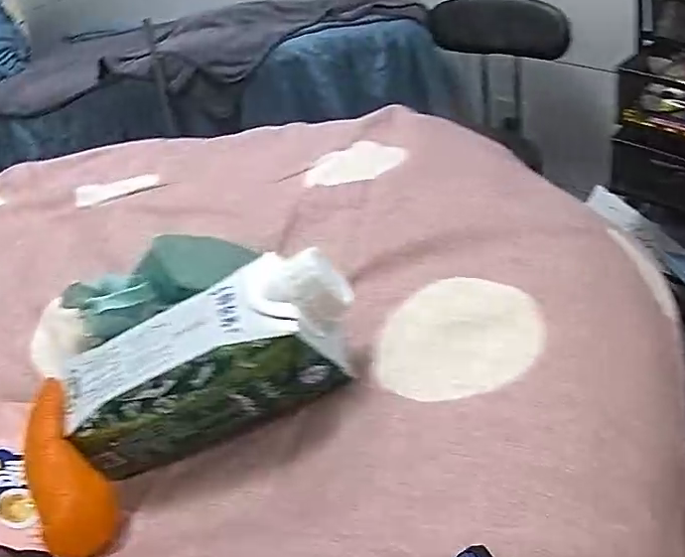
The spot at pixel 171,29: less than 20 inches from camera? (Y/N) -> N
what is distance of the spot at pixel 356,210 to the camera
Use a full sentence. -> The spot at pixel 356,210 is at a depth of 12.8 inches.
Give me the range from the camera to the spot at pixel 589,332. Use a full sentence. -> The distance between the lens and the spot at pixel 589,332 is 9.3 inches.
